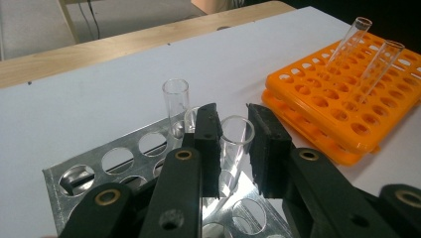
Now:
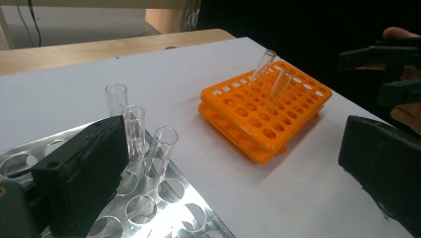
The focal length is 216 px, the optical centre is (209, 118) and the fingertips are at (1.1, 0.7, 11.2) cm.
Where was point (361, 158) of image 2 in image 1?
out of view
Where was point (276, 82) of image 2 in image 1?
[373, 60]
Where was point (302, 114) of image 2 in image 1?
[403, 100]
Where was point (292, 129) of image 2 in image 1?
[391, 122]
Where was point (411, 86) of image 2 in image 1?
out of view
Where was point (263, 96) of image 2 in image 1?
[345, 80]
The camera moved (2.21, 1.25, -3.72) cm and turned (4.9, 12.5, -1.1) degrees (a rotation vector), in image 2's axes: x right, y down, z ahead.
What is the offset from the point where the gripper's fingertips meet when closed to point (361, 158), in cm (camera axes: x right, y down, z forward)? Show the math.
Same point in image 1: out of view, so can't triangulate
Depth: about 8.1 cm
Right of the camera = (x - centre x) * depth / focal length = (361 - 209) * 8.1 / 216 = 5.7 cm
Down from the camera = (y - centre y) * depth / focal length = (158 - 118) * 8.1 / 216 = 1.5 cm
From the fingertips = (right, down, depth) - fingertips = (5.7, 1.5, 8.1) - (1.1, 0.7, 11.2) = (4.6, 0.8, -3.1) cm
Is that point where the fingertips would close? maybe
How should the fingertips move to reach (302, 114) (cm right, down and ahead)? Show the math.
Same point in image 1: (403, 100)
Lens distortion: small
Corrected for the turn = (403, 100) rotated by (-4.9, -12.5, 1.1) degrees = (331, 123)
Shift in x = 331 - 302 = 29 px
Pixels from centre = 331 - 209 = 122 px
Depth = (focal length * move right - pixels from centre * move ahead) / shift = (216 * 2.21 - 122 * (-3.72)) / 29 = (477.36 - (-453.84)) / 29 = 931.2 / 29 = 32.1 cm
Right of the camera = (x - centre x) * depth / focal length = (302 - 209) * 32.1 / 216 = 13.8 cm
Down from the camera = (y - centre y) * depth / focal length = (114 - 118) * 32.1 / 216 = -0.6 cm
From the fingertips = (right, down, depth) - fingertips = (13.8, -0.6, 32.1) - (1.1, 0.7, 11.2) = (12.7, -1.3, 20.9) cm
Is that point where the fingertips would close? no
